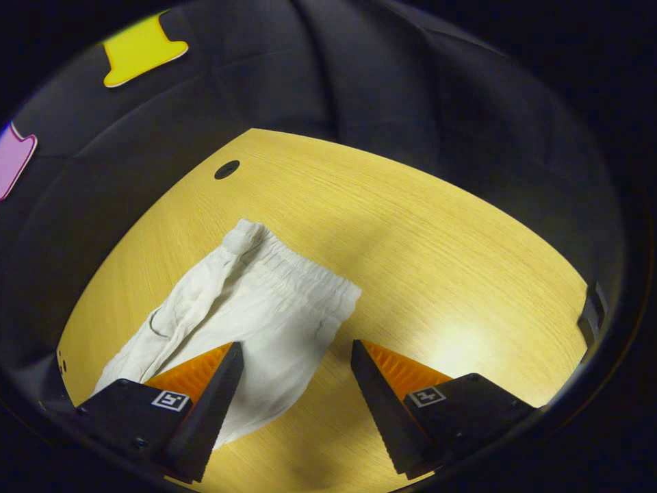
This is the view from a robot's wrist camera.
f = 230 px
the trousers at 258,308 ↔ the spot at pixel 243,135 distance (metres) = 0.441
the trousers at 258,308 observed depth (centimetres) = 16.2
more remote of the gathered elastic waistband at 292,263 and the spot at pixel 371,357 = gathered elastic waistband at 292,263
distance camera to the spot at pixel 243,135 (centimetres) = 40.9
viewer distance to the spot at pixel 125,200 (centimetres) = 29.9
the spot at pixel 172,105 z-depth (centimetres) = 24.1
